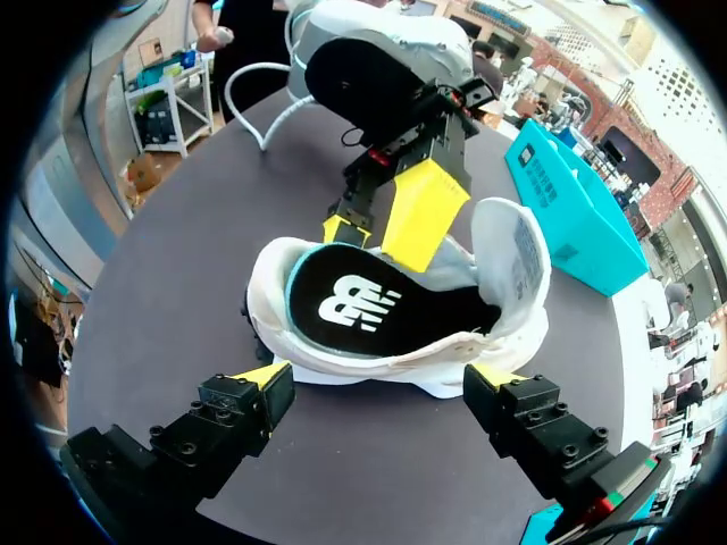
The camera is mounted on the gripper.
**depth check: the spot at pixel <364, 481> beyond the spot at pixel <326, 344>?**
Yes

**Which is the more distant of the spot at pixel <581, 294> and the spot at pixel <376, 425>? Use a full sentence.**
Looking at the spot at pixel <581, 294> and the spot at pixel <376, 425>, the one further back is the spot at pixel <581, 294>.

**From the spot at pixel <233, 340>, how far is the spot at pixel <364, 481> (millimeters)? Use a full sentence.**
The distance of the spot at pixel <233, 340> from the spot at pixel <364, 481> is about 175 mm.

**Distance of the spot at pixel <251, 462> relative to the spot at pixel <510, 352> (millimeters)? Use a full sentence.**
From the spot at pixel <510, 352> to the spot at pixel <251, 462> it is 246 mm.

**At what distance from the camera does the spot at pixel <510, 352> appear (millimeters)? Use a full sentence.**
The depth of the spot at pixel <510, 352> is 178 mm.

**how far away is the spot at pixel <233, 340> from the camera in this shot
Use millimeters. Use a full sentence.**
The distance between the lens and the spot at pixel <233, 340> is 186 mm.

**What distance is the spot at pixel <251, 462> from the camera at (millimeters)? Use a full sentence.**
From where the picture was taken, the spot at pixel <251, 462> is about 137 mm away.

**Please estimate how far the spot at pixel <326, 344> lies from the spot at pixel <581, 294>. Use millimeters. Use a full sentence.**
Going straight from the spot at pixel <326, 344> to the spot at pixel <581, 294> covers 475 mm.

